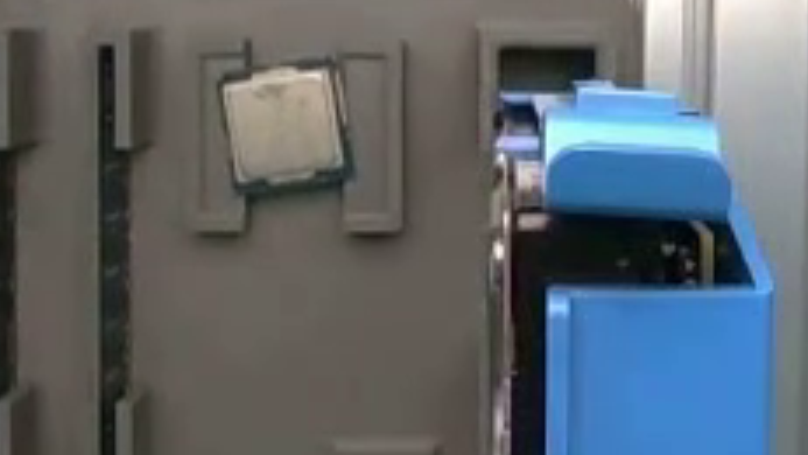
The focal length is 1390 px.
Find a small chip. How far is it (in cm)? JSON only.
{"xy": [278, 110], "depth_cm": 41.3}
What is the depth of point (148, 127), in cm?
41.8
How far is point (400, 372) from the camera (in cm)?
42.7
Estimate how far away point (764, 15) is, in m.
0.437
